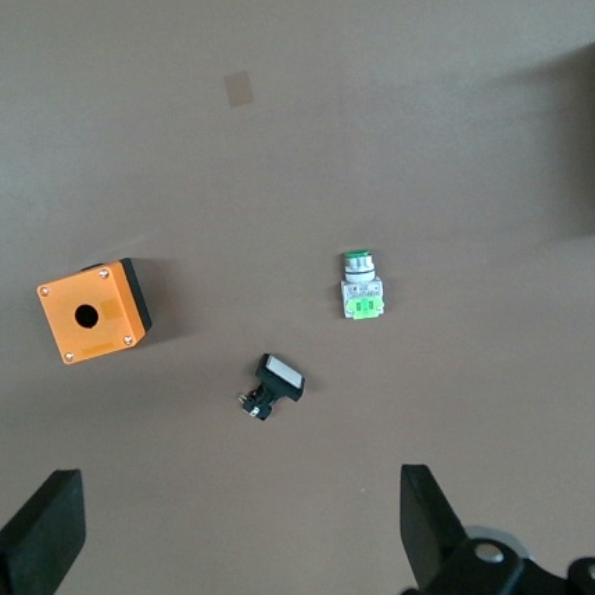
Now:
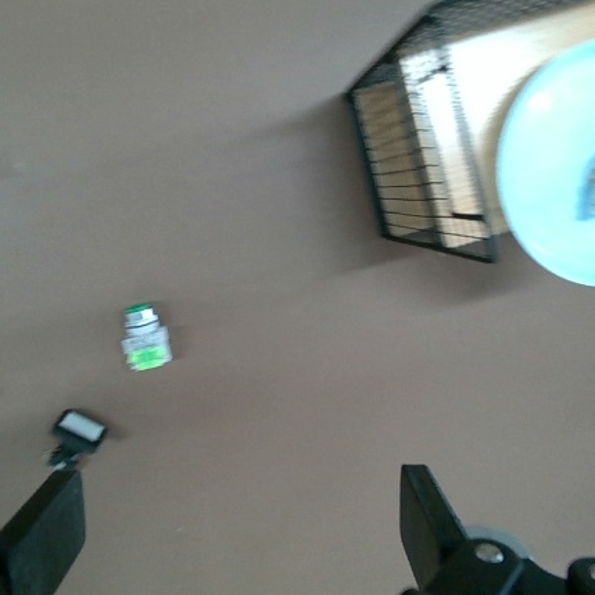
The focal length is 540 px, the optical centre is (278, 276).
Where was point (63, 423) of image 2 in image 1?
[268, 366]
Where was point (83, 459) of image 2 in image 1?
[276, 407]
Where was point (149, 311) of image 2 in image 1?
[369, 258]
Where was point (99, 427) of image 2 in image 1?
[298, 375]
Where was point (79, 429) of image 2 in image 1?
[283, 374]
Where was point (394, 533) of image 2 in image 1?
[585, 520]
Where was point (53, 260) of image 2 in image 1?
[274, 195]
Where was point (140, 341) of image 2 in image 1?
[360, 289]
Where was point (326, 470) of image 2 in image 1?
[523, 446]
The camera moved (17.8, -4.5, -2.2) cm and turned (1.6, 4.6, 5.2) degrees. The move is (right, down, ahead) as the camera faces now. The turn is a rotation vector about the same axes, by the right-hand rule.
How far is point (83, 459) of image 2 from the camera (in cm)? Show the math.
Match in image 1: (276, 407)
Lens distortion: small
With the camera's turn undone = (276, 407) rotated by (-1.6, -4.6, -5.2) degrees = (245, 425)
Shift in x = 245 - 83 = 162 px
Pixels from centre = 245 - 278 = -33 px
Depth = (focal length · move right - pixels from centre · move ahead) / shift = (540 · 17.8 - (-33) · (-2.2)) / 162 = (9612 - 72.6) / 162 = 9539.4 / 162 = 58.9 cm
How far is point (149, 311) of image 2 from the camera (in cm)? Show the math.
Match in image 1: (369, 258)
Lens distortion: small
With the camera's turn undone = (369, 258) rotated by (-1.6, -4.6, -5.2) degrees = (324, 267)
Shift in x = 324 - 149 = 175 px
Pixels from centre = 324 - 278 = 46 px
Depth = (focal length · move right - pixels from centre · move ahead) / shift = (540 · 17.8 - 46 · (-2.2)) / 175 = (9612 - (-101.2)) / 175 = 9713.2 / 175 = 55.5 cm
